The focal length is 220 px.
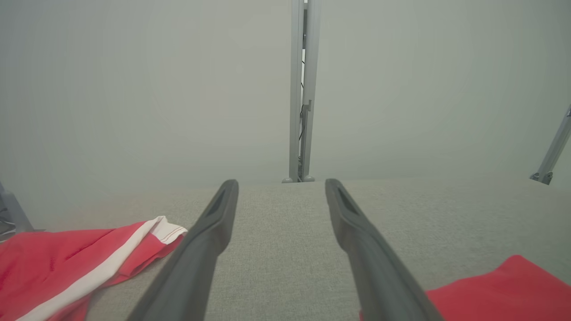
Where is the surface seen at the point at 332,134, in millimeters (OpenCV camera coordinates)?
(150, -114, 708)

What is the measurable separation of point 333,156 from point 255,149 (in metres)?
0.26

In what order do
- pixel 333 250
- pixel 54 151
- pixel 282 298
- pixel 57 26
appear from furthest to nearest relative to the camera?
pixel 54 151, pixel 57 26, pixel 333 250, pixel 282 298

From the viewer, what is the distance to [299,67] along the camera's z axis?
0.61 meters

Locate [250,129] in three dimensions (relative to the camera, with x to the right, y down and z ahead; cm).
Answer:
(-10.6, -12.1, 66.3)

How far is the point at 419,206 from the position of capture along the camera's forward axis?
36.8cm

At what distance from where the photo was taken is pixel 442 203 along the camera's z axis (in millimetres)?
376

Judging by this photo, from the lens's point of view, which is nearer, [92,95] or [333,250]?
[333,250]

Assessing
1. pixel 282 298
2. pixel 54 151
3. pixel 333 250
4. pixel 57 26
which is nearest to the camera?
pixel 282 298

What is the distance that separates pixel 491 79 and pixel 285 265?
87.0cm

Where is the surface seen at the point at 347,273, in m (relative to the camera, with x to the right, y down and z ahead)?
(0.068, 0.115, 0.240)

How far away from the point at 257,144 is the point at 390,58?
46.4 centimetres

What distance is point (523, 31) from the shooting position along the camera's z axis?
61.2 cm

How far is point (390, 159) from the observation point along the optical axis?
759 millimetres

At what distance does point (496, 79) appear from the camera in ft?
2.19

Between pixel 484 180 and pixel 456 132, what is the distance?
0.33 metres

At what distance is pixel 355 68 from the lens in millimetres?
630

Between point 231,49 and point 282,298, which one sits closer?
point 282,298

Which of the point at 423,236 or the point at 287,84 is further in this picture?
the point at 287,84

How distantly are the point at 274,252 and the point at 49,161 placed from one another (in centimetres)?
81.4

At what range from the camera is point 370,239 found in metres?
0.07

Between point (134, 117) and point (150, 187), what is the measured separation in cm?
22.5

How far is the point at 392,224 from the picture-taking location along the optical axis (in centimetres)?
32.1
